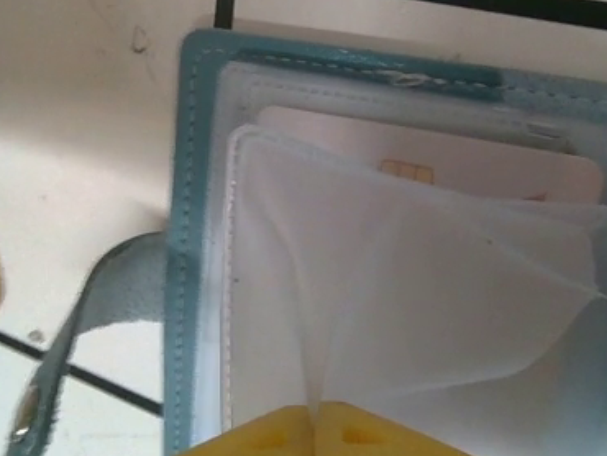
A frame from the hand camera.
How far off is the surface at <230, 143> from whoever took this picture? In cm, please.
12.0 centimeters
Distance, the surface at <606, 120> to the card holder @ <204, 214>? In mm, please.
73 millimeters
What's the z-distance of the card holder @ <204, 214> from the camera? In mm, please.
127 millimeters
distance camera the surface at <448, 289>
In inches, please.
4.3 inches
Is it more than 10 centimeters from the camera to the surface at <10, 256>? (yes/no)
Yes
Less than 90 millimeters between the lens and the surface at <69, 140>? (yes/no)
No
